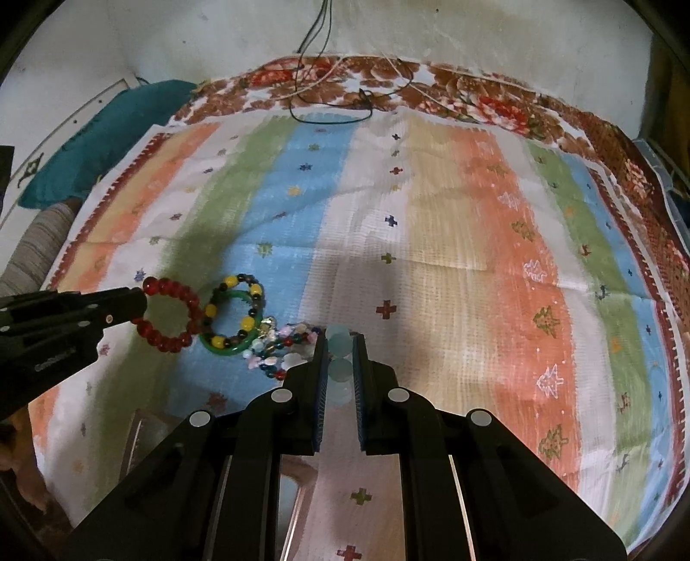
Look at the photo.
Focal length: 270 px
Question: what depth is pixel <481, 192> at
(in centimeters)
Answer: I'd say 34.9 cm.

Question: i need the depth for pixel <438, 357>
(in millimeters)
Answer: I'd estimate 225 mm.

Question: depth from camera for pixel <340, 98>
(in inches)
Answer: Maybe 21.7 in.

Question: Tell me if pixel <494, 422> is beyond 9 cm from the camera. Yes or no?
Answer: no

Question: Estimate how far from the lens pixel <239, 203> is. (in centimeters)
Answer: About 35.4 cm from the camera.

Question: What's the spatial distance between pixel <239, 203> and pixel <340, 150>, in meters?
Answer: Around 0.189 m.

